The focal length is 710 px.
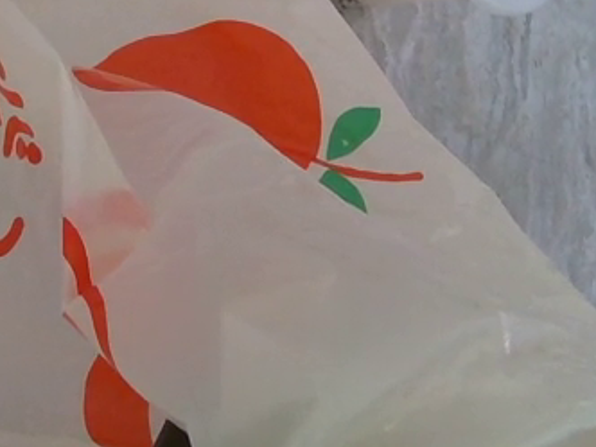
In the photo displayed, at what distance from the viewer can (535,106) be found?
46.9 cm

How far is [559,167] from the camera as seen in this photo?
0.472m

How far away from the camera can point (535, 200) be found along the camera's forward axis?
45.9 cm

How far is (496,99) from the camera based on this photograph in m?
0.452

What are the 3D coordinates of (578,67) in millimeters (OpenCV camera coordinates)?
(192, -108, 496)

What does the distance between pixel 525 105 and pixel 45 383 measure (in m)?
0.345

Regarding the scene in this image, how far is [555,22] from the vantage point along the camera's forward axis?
490 millimetres

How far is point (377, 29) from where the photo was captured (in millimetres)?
411

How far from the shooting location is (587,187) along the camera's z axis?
0.483 meters

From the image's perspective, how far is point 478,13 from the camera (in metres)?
0.454

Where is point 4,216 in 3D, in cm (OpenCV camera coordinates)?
(-10.7, -0.2, 24.9)

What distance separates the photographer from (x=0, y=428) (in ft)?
0.823

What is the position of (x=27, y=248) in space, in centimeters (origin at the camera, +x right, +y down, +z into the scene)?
(-9.9, 0.9, 25.2)
